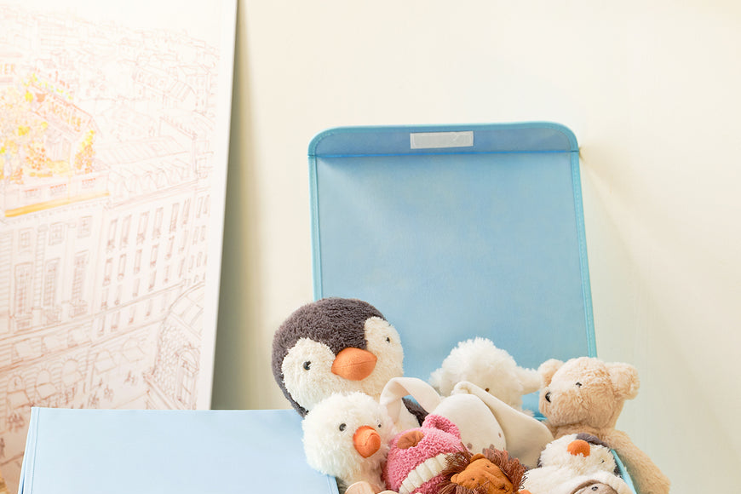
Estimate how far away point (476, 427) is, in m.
2.817
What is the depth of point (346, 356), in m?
2.824
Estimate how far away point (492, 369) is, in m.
2.947
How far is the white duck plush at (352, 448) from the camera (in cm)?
269.4
